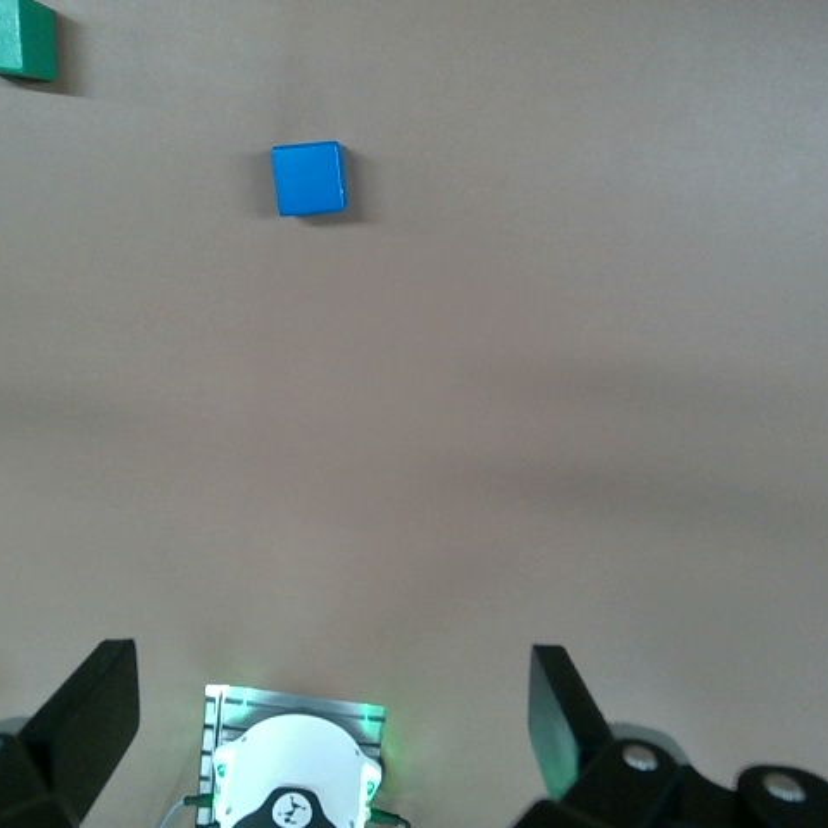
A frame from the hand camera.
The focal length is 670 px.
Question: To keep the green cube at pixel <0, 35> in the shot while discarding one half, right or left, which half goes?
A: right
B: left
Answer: A

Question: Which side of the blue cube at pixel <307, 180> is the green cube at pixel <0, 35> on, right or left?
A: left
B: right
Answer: A

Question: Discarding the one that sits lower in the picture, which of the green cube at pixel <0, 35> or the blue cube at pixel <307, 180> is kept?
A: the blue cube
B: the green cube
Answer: B

